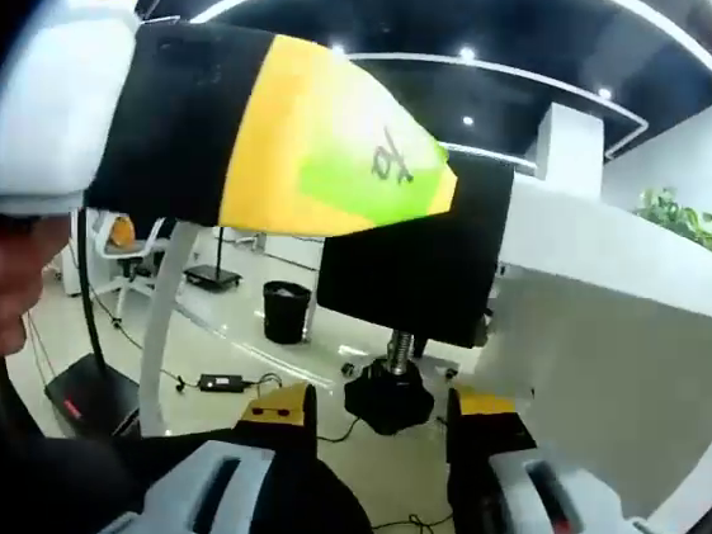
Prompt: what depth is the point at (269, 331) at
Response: 138.4 centimetres

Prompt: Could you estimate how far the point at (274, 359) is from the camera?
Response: 119.2 centimetres

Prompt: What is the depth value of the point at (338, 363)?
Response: 128.0 centimetres

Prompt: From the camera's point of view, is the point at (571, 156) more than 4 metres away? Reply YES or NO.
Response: NO

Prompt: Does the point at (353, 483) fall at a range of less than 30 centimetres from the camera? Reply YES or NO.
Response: NO

